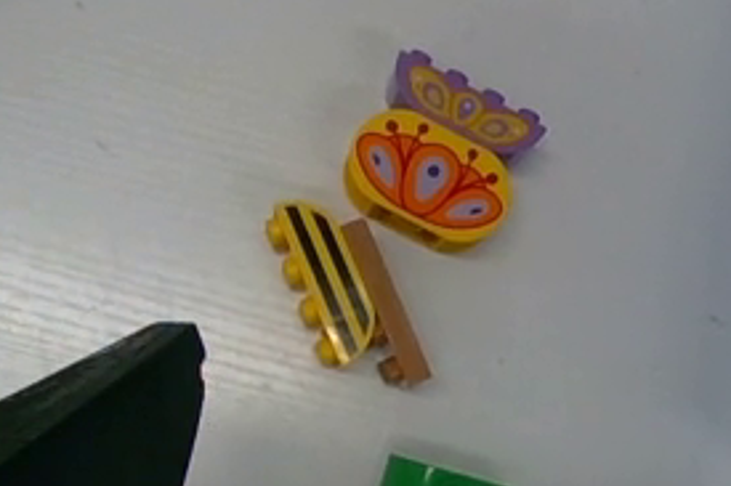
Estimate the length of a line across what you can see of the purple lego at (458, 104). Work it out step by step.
Actual size ≈ 6.0 cm
Opposite edges: (394, 72), (536, 143)
Apparent size = √((536 − 394)² + (143 − 72)²) = 159 px
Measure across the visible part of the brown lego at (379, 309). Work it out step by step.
Actual size ≈ 6.3 cm
Opposite edges: (345, 223), (410, 386)
Apparent size = √((410 − 345)² + (386 − 223)²) = 175 px
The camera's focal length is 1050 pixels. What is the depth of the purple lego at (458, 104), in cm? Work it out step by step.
Distance from the camera = focal length × actual size ÷ apparent size = 1050 × 6.0 ÷ 159 = 39.6 cm
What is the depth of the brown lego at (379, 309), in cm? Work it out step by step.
Distance from the camera = focal length × actual size ÷ apparent size = 1050 × 6.3 ÷ 175 = 37.8 cm
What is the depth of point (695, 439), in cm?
42.9
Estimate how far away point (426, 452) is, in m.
0.402
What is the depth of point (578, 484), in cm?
41.4
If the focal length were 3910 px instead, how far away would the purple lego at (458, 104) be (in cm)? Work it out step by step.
Distance from the camera = focal length × actual size ÷ apparent size = 3910 × 6.0 ÷ 159 = 147.5 cm
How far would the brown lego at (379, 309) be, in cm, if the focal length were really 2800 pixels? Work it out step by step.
Distance from the camera = focal length × actual size ÷ apparent size = 2800 × 6.3 ÷ 175 = 100.8 cm
